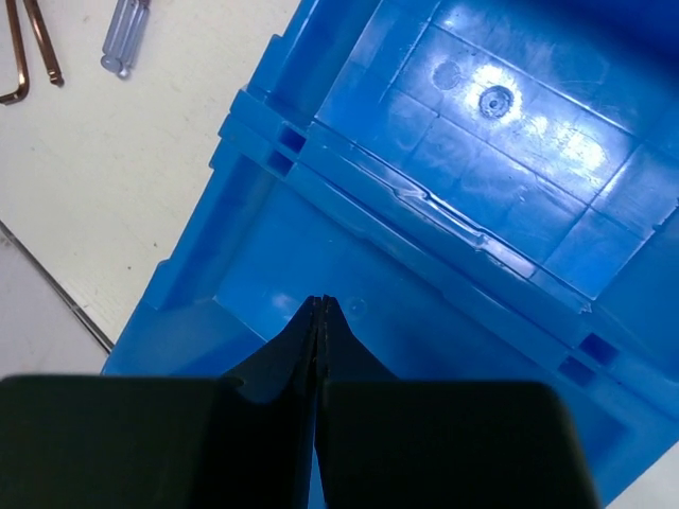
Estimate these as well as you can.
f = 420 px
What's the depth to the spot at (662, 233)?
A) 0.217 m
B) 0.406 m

A

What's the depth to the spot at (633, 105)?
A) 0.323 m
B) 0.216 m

B

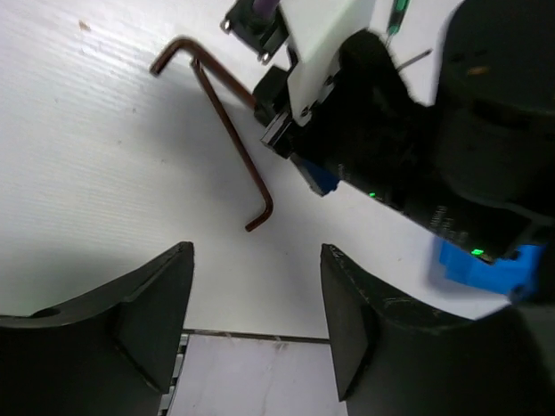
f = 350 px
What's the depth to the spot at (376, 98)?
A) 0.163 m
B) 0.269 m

A

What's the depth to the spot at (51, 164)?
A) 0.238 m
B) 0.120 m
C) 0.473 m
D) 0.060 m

A

